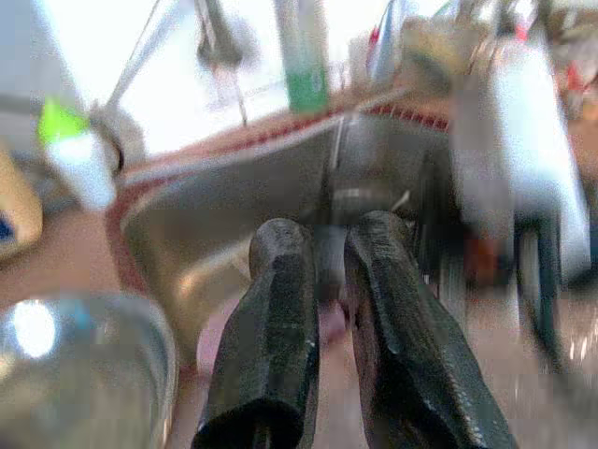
Query: Judge whether the sink at x=234, y=225 lies more than 130 centimetres away from the camera.
Result: no
Query: Which of these two is further from the camera: the spot at x=496, y=417, the spot at x=315, y=158? Answer in a sentence.
Result: Between the spot at x=315, y=158 and the spot at x=496, y=417, the one that lies farther from the camera is the spot at x=315, y=158.
Query: Range to the spot at x=68, y=389? Answer in a sentence.
Result: Relative to the camera, the spot at x=68, y=389 sits at a depth of 23.1 centimetres.
Query: Depth comparison between the spot at x=175, y=311 and the spot at x=310, y=272: which is farther? Answer in a sentence.
Result: Out of the spot at x=175, y=311 and the spot at x=310, y=272, the one further from the camera is the spot at x=175, y=311.
Query: Tell me the distance between the camera and the spot at x=115, y=58. Answer in a sentence.
Result: From where the picture was taken, the spot at x=115, y=58 is about 45.6 centimetres away.
